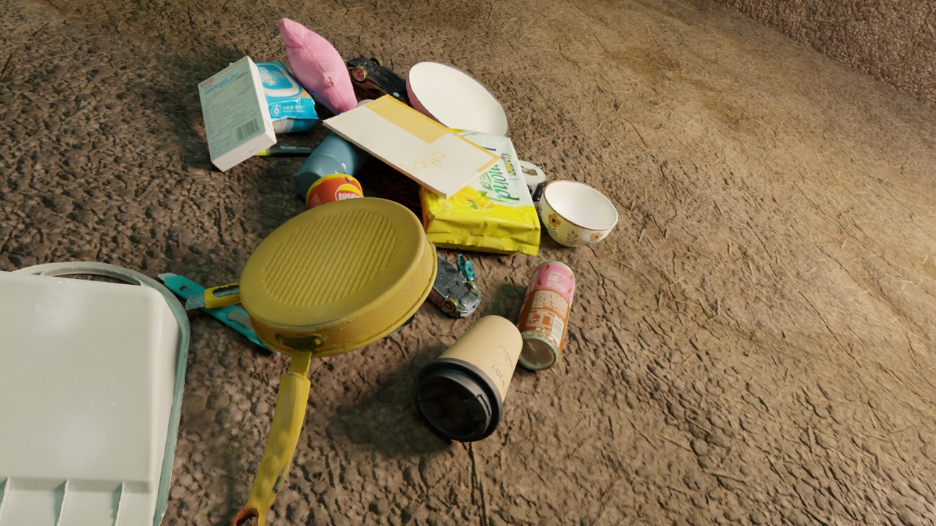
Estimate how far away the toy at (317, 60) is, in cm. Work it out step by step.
Opposite edges: (288, 18), (336, 114)
Physical size parallel to the image plane ≈ 16.2 cm
Apparent size = √((336 − 288)² + (114 − 18)²) = 107 px
Focal length ≈ 670 px
Distance from the camera = focal length × physical size ÷ apparent size = 670 × 16.2 ÷ 107 = 101.4 cm
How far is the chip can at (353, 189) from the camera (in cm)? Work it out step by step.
Opposite edges: (321, 177), (411, 321)
Physical size parallel to the image plane ≈ 19.7 cm
Apparent size = √((411 − 321)² + (321 − 177)²) = 170 px
Distance from the camera = focal length × physical size ÷ apparent size = 670 × 19.7 ÷ 170 = 77.6 cm
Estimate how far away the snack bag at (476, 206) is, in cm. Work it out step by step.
Opposite edges: (479, 132), (479, 251)
Physical size parallel to the image plane ≈ 16.8 cm
Apparent size = 251 − 132 = 119 px
Distance from the camera = focal length × physical size ÷ apparent size = 670 × 16.8 ÷ 119 = 94.6 cm
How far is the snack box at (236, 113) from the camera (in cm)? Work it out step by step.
Opposite edges: (223, 69), (247, 159)
Physical size parallel to the image plane ≈ 12.4 cm
Apparent size = √((247 − 223)² + (159 − 69)²) = 93 px
Distance from the camera = focal length × physical size ÷ apparent size = 670 × 12.4 ÷ 93 = 89.3 cm
